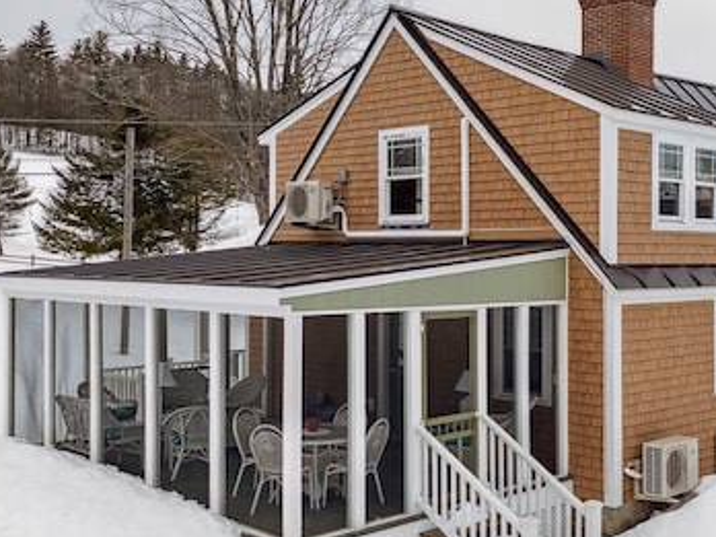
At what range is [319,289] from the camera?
27.6 ft

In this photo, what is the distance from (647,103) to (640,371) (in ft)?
12.7

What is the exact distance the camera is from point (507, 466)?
1040 cm

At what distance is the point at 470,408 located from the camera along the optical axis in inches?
408

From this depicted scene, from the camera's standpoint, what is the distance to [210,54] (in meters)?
27.1

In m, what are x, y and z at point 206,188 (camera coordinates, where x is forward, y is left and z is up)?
(35.20, 5.74, 3.04)

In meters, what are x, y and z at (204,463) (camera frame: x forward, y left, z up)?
(11.17, 1.89, -2.43)

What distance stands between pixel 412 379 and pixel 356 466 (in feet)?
3.75

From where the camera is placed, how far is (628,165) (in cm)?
1135

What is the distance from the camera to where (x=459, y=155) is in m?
12.6

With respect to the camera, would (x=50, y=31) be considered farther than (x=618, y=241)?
Yes

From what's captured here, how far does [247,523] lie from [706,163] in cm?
812

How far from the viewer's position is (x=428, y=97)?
12984 mm

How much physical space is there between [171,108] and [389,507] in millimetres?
19728

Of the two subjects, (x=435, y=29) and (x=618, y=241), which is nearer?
(x=618, y=241)

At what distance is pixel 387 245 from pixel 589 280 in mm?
3058

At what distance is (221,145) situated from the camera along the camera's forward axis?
90.4 feet

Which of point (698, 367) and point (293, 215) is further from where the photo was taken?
point (293, 215)

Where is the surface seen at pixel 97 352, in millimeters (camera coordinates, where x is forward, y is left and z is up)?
(10830, 3059, -1008)

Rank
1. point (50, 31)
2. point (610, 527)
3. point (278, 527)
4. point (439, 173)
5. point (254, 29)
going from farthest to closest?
point (50, 31) → point (254, 29) → point (439, 173) → point (610, 527) → point (278, 527)

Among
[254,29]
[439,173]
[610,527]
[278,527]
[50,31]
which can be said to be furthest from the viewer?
[50,31]

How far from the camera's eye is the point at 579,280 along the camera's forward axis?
11055mm

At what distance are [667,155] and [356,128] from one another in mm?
4731
